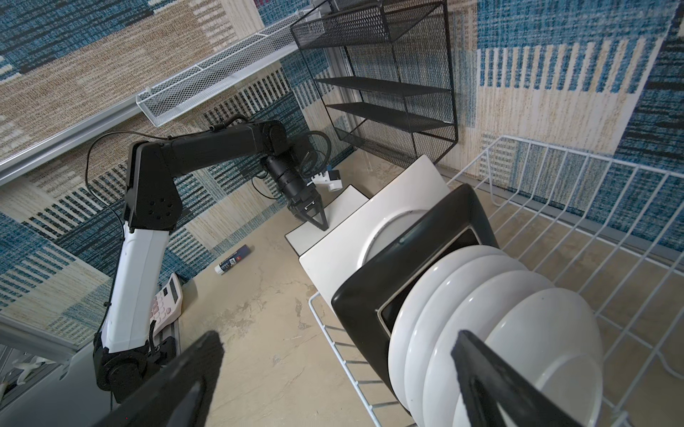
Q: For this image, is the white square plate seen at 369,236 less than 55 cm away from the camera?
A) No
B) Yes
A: B
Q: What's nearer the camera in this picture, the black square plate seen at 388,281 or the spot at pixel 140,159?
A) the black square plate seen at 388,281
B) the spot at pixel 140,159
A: A
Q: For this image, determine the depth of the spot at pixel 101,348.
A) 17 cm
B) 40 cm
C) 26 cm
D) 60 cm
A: B
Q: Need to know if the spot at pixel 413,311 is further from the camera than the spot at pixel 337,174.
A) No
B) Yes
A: A
